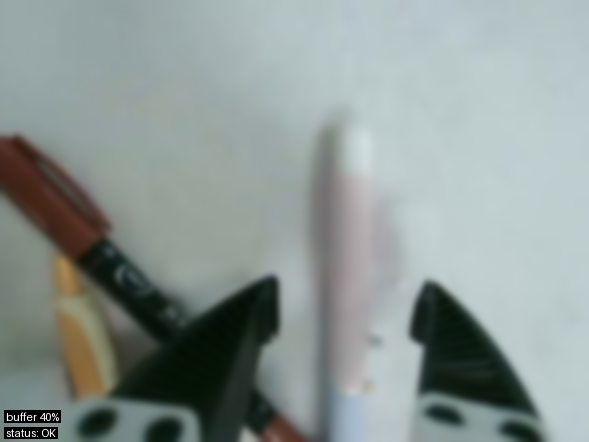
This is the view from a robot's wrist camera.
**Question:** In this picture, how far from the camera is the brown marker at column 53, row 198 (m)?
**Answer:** 0.122 m

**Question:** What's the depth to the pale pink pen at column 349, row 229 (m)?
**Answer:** 0.132 m

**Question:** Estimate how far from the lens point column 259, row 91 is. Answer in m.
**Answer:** 0.126 m

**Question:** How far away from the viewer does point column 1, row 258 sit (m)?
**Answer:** 0.129 m

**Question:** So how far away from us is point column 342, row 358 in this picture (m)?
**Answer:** 0.137 m

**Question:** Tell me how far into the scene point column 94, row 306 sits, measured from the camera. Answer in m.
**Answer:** 0.132 m

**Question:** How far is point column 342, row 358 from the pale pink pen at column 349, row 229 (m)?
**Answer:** 0.043 m

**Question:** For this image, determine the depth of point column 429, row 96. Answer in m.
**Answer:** 0.130 m

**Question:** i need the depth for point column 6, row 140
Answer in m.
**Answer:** 0.121 m

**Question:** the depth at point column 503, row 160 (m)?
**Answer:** 0.134 m

